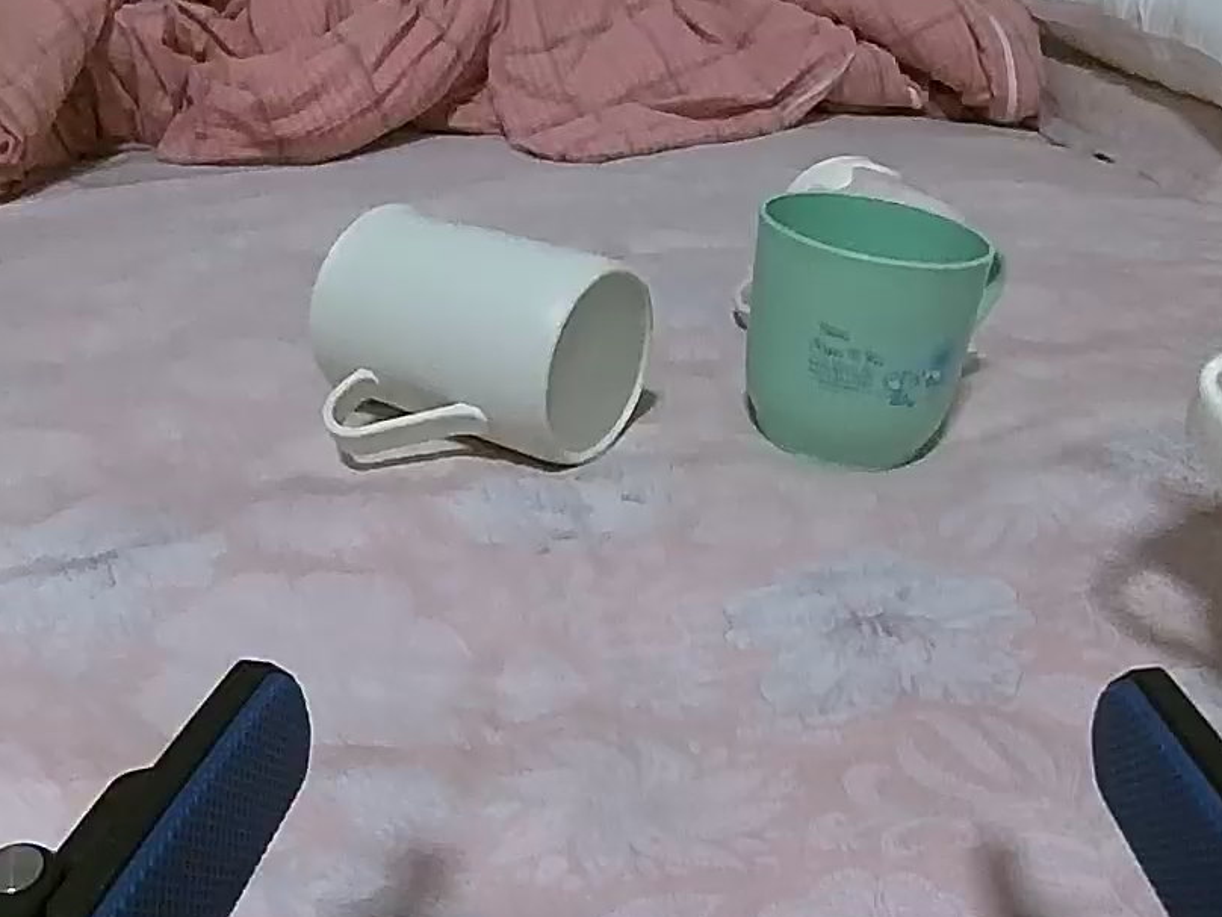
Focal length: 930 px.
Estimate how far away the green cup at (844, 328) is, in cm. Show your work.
Real size ≈ 8.1 cm
Endpoints: (750, 314), (966, 348)
Size in the image = √((966 − 750)² + (348 − 314)²) = 219 px
Depth = focal length × real size ÷ size in the image = 930 × 8.1 ÷ 219 = 34.4 cm
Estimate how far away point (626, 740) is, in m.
0.203
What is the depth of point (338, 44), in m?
0.879
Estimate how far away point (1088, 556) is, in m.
0.274
